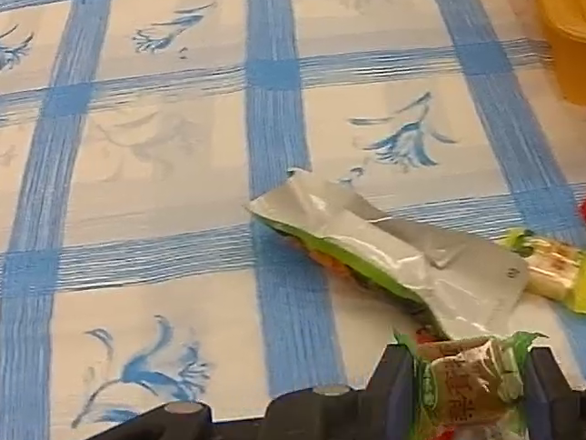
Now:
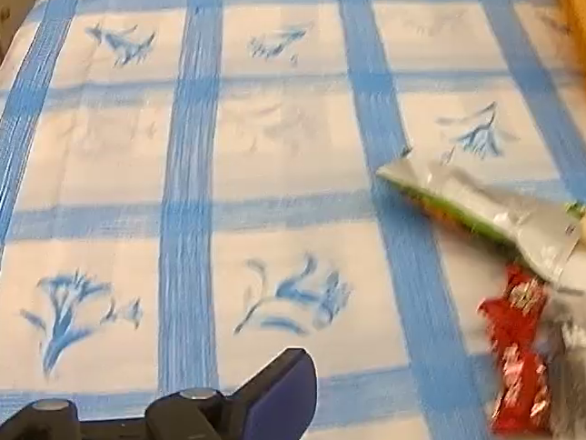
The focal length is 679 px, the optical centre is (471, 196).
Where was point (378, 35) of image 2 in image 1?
[290, 11]
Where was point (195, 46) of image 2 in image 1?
[74, 45]
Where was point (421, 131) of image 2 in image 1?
[327, 138]
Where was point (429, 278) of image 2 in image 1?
[316, 352]
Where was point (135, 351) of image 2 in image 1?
out of view
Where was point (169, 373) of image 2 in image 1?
out of view
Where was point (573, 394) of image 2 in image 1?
out of view
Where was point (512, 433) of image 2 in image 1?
out of view
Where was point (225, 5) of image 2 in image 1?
out of view
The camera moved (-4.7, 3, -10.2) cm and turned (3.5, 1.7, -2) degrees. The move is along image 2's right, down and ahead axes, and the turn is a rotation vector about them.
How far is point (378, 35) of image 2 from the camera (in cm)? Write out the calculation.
Match in image 1: (290, 11)
Lens distortion: too large to triangulate
Depth: about 48.8 cm
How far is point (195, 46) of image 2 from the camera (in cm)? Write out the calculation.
Match in image 1: (74, 45)
Lens distortion: too large to triangulate
Depth: about 44.3 cm
